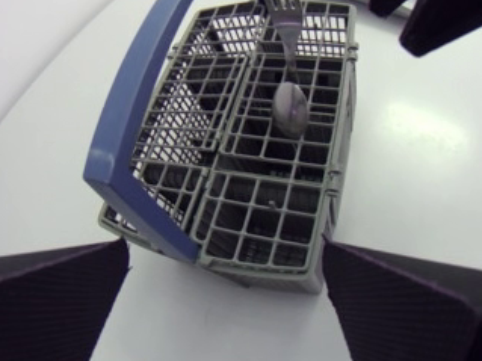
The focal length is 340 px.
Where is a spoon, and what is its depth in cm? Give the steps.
Position in the image: (290, 109)
Edges: (290, 82), (290, 138)
Size in the image = 138 - 82 = 56 px
Actual size ≈ 3.5 cm
Distance from the camera = focal length × actual size / size in the image = 340 × 3.5 / 56 = 21.2 cm
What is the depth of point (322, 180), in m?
0.206
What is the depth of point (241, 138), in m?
0.223
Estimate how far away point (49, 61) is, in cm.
60.6
